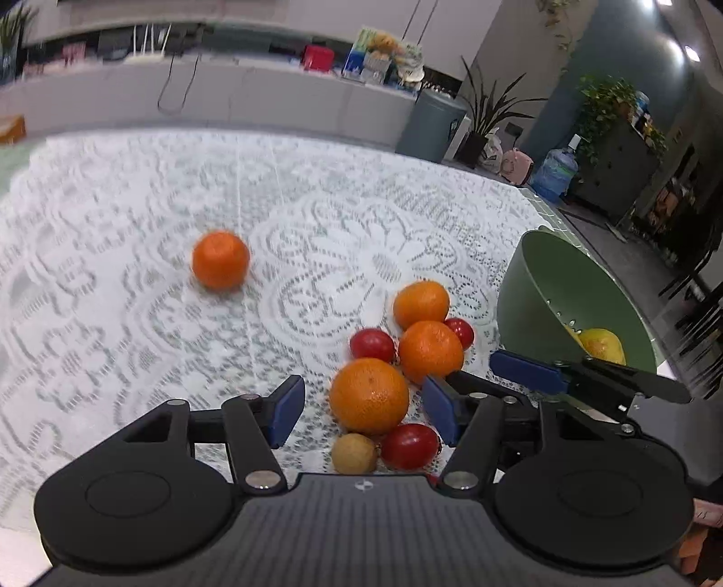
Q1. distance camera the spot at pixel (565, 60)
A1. 1636 mm

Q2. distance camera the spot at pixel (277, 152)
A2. 415 mm

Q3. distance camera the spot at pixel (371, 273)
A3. 305 mm

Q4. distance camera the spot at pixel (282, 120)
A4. 1438 mm

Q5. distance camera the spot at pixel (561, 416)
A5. 83 mm

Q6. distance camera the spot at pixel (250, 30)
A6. 1232 mm

